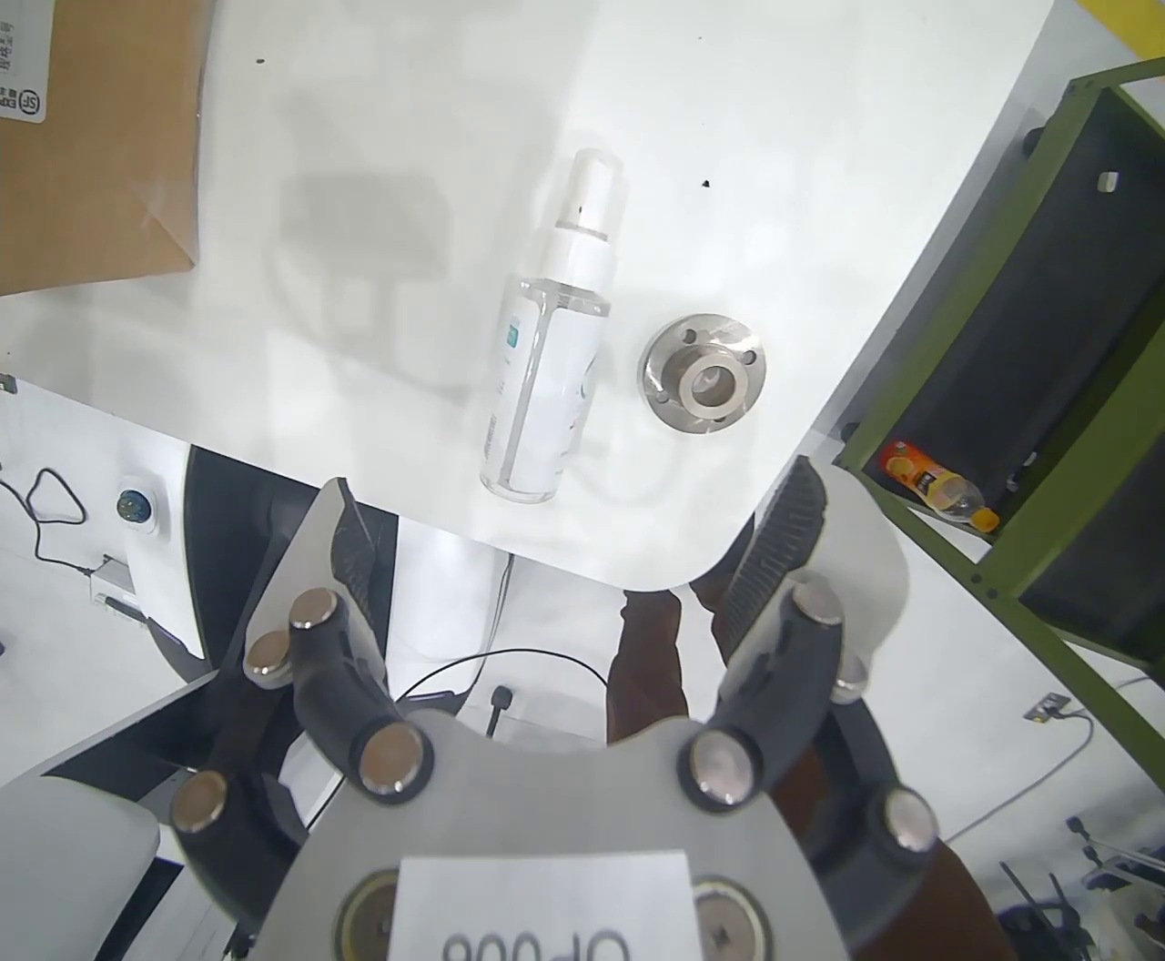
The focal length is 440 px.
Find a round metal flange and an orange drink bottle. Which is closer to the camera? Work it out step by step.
Round metal flange: pixel (700, 372), depth ~ 19.2 cm
Orange drink bottle: pixel (936, 482), depth ~ 64.8 cm
Comparison: 19.2 < 64.8
Closer to the camera: round metal flange
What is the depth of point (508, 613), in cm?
109.8
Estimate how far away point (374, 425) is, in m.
0.235
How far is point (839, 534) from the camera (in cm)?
8.4
